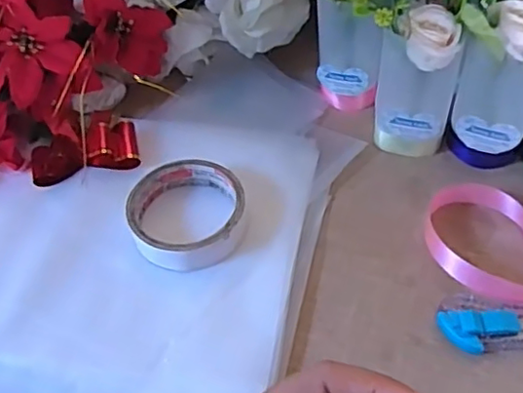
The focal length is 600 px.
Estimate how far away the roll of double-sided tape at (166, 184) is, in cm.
44.4
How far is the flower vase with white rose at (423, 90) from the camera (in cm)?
46.2
